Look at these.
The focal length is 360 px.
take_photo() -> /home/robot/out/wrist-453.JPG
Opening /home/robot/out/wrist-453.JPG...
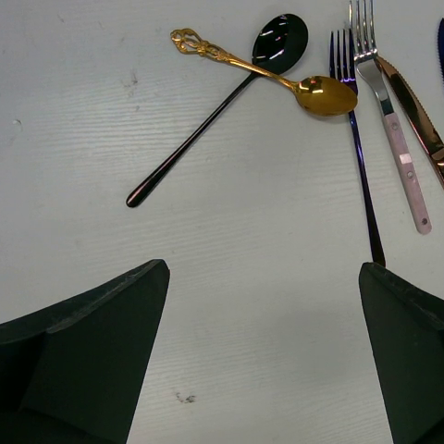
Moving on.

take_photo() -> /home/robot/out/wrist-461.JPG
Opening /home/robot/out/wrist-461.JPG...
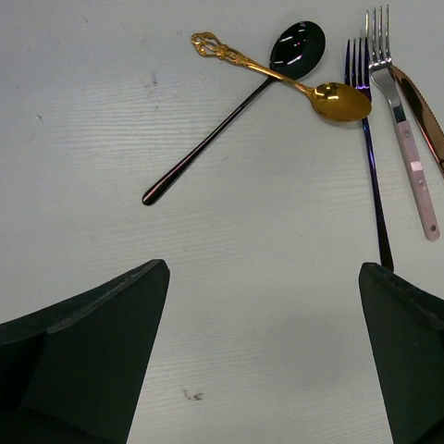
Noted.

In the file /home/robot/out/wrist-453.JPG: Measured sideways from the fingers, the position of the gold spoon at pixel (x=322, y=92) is 4.3 centimeters to the right.
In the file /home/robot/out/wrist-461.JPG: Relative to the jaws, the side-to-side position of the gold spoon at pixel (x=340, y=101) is 5.9 centimeters to the right.
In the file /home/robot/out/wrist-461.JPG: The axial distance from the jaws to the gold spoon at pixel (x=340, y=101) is 19.9 centimeters.
